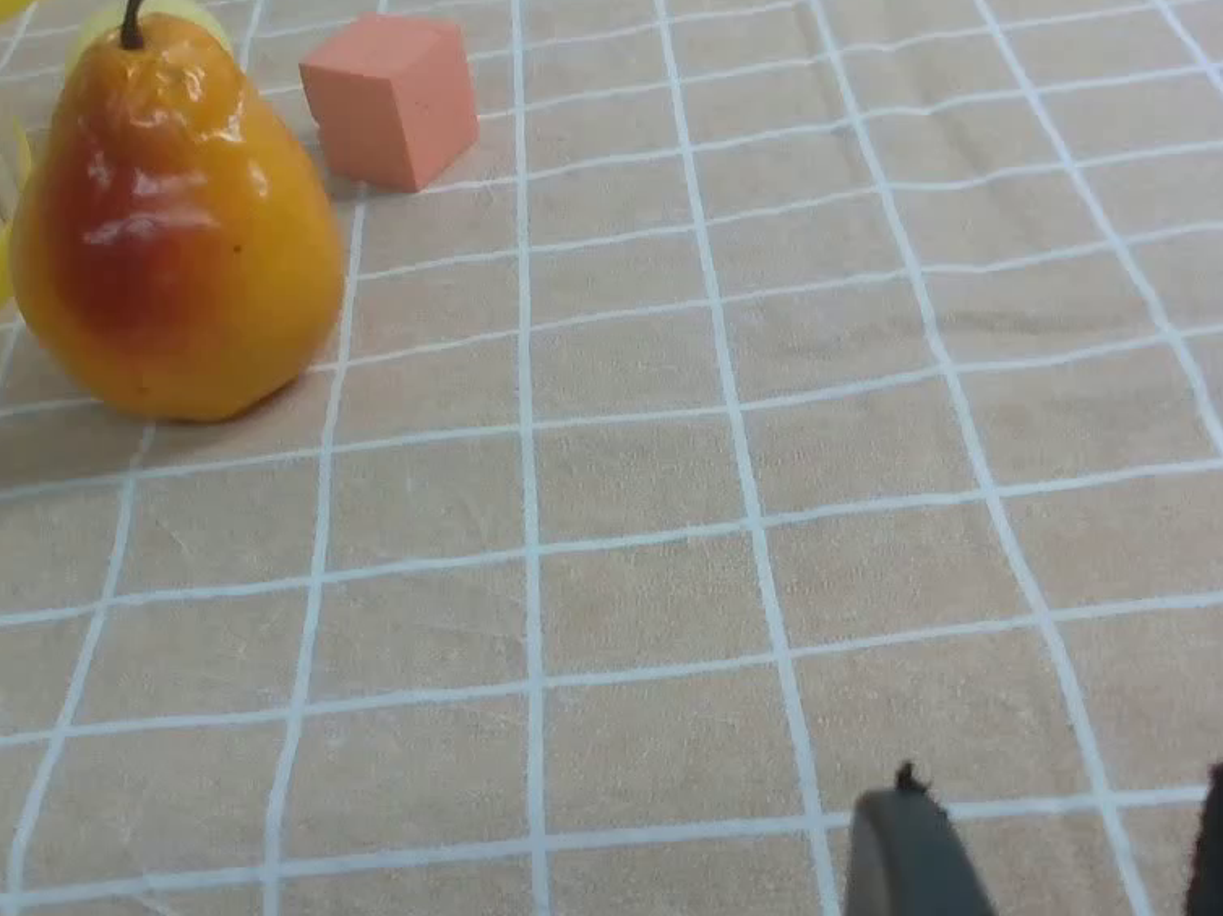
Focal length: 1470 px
Is the shiny orange pear or the salmon cube seen at [391, 101] bigger in real life?
The shiny orange pear.
Work out the camera-relative left/right, up/down and forward/back move that takes the salmon cube seen at [391, 101] to the spot where the shiny orange pear seen at [177, 242] is. A rough figure will do.
41 millimetres to the left / 57 millimetres down / 87 millimetres back.
